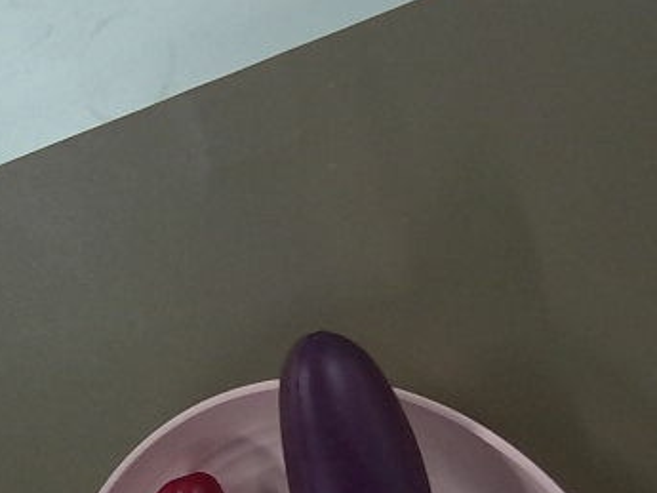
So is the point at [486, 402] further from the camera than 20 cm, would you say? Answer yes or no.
Yes

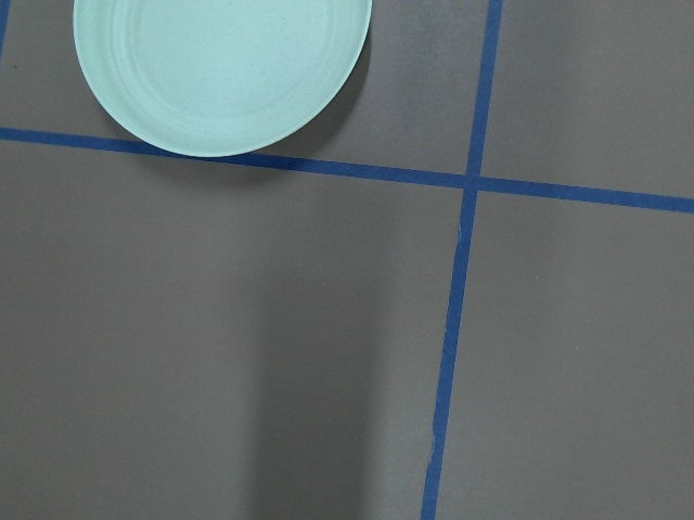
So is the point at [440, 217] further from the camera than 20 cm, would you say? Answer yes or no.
Yes

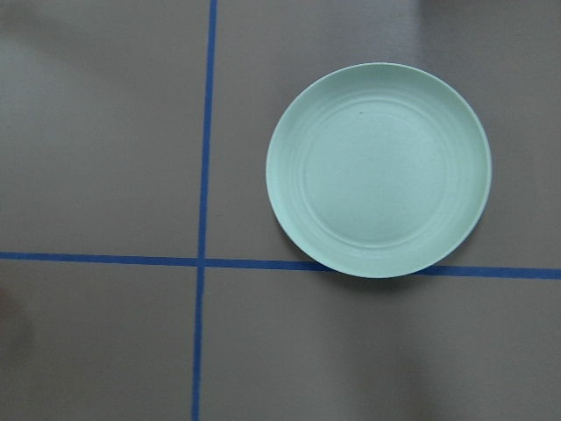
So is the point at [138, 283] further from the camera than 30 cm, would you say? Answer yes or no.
Yes

